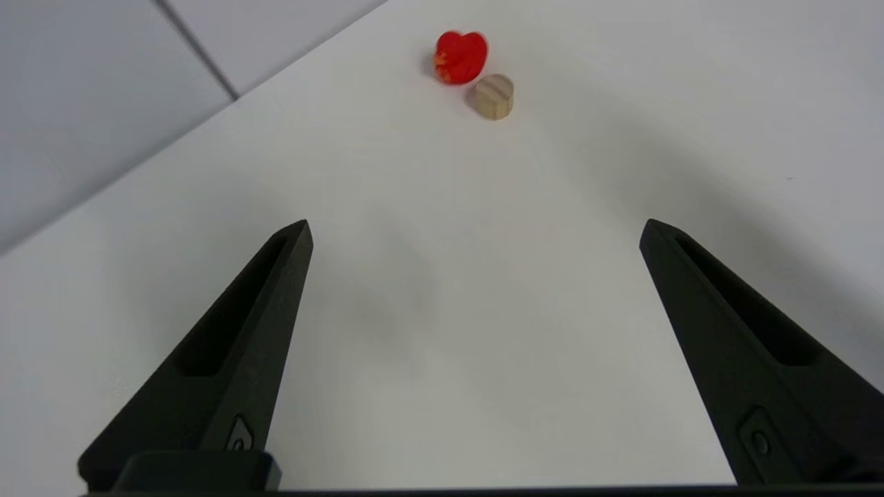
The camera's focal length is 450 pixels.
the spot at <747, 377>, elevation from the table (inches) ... 9.1
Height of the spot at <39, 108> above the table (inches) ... 3.3
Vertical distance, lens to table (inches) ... 12.6
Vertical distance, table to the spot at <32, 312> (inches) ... 0.0
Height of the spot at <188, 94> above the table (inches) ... 1.3
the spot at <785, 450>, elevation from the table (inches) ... 9.3
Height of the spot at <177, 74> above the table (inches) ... 2.1
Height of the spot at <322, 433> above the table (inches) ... 0.0
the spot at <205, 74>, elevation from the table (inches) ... 1.6
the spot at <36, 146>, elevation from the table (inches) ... 2.4
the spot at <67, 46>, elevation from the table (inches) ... 4.4
